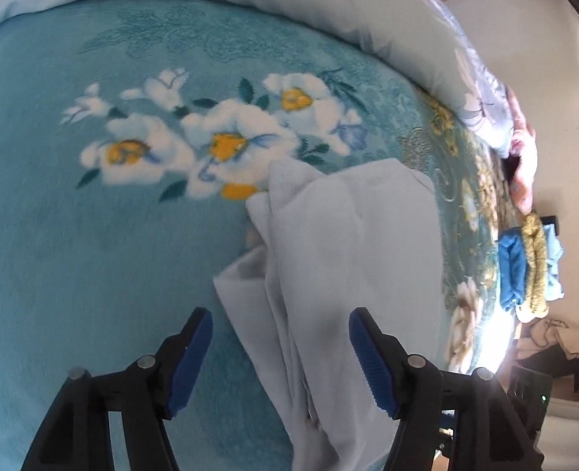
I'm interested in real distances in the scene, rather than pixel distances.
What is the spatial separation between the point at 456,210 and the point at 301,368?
287mm

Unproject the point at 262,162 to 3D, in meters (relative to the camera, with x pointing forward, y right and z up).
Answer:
(0.157, -0.017, 0.047)

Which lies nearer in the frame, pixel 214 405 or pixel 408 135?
pixel 214 405

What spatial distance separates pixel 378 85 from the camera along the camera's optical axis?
0.751 feet

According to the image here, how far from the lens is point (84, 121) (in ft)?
0.343

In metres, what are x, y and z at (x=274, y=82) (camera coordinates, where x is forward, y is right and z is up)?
(0.167, -0.010, 0.116)

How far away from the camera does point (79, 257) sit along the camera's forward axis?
0.102 metres

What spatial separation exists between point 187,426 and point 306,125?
8.80 inches

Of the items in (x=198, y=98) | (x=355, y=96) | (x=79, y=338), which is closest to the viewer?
(x=79, y=338)

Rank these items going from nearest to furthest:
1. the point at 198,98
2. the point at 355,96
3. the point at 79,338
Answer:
the point at 79,338, the point at 198,98, the point at 355,96

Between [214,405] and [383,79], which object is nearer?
[214,405]

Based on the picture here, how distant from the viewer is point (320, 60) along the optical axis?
193 mm

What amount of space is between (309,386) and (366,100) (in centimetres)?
24.2

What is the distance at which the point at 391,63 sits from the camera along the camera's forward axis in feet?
0.780

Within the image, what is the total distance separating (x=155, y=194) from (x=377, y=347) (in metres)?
0.130

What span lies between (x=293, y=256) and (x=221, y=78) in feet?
0.429

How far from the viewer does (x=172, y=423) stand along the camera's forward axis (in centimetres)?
11.2

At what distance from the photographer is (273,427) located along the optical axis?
0.142 m

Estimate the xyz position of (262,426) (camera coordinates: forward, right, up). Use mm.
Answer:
(139, -18, -133)

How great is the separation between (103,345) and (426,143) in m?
0.357

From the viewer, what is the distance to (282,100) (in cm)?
16.9

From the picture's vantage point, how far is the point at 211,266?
137 mm

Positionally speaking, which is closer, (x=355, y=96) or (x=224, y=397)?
(x=224, y=397)
